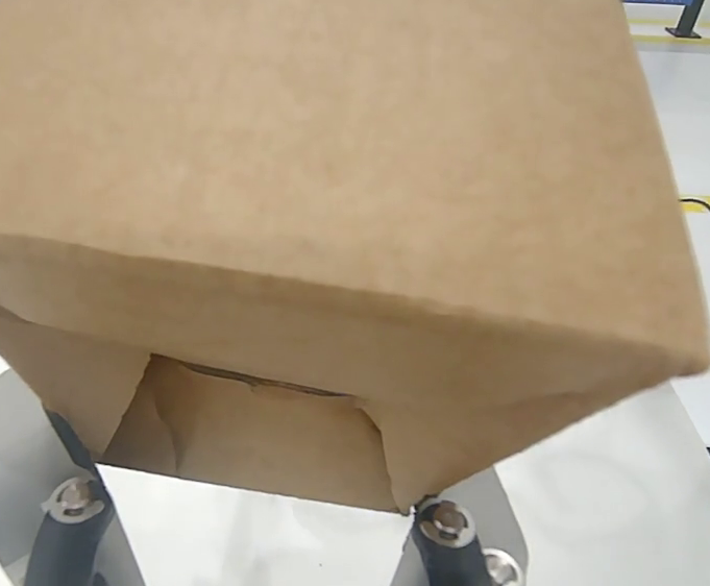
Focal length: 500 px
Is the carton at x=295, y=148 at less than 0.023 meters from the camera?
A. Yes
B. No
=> B
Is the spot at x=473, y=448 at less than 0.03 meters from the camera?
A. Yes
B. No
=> B
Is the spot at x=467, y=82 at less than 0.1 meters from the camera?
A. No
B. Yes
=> B
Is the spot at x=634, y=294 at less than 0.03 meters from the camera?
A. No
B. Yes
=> A
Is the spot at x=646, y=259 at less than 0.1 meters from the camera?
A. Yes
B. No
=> A
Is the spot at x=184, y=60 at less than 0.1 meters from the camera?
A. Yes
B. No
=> A
